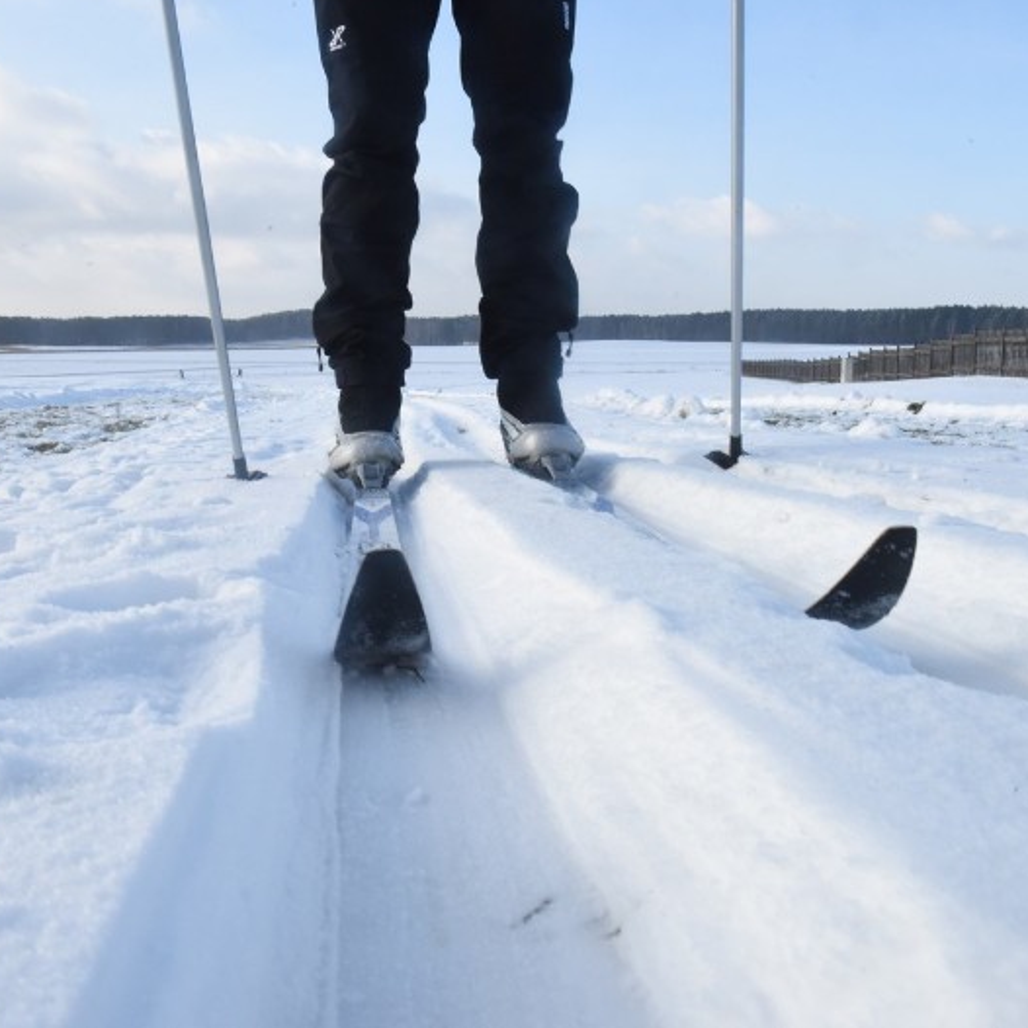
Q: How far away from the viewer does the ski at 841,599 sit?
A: approximately 902 mm
